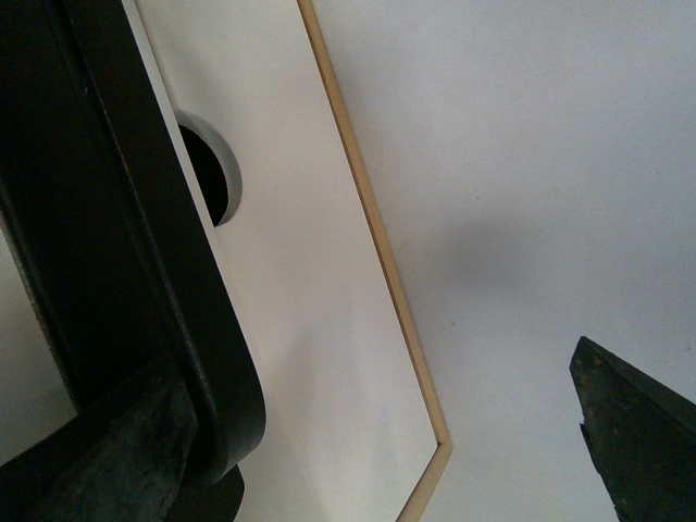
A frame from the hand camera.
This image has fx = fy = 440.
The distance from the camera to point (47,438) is 2.7 inches.
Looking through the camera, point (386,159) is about 8.8 inches away.
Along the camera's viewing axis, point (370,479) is 6.8 inches out.
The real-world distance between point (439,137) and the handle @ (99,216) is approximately 6.5 inches.
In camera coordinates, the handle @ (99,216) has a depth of 3.2 inches.
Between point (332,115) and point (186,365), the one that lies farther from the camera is point (332,115).
